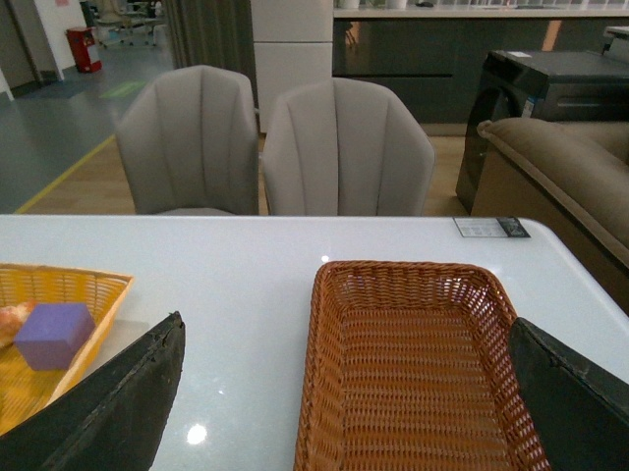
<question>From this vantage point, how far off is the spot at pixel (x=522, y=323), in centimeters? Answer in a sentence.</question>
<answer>Measured from the camera, the spot at pixel (x=522, y=323) is 9.5 cm away.</answer>
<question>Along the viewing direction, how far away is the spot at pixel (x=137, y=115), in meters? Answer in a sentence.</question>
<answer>The distance between the lens and the spot at pixel (x=137, y=115) is 1.154 m.</answer>
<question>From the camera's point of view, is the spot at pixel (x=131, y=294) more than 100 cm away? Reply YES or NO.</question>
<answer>NO.</answer>
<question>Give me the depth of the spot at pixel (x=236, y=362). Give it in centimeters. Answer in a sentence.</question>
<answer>The spot at pixel (x=236, y=362) sits 49.9 cm from the camera.</answer>
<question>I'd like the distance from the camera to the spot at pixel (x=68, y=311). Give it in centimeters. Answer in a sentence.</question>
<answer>The range from the camera to the spot at pixel (x=68, y=311) is 48.4 cm.</answer>
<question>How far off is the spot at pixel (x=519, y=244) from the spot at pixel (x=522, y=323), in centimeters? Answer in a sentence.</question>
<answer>The vector from the spot at pixel (x=522, y=323) to the spot at pixel (x=519, y=244) has a length of 75.1 cm.</answer>
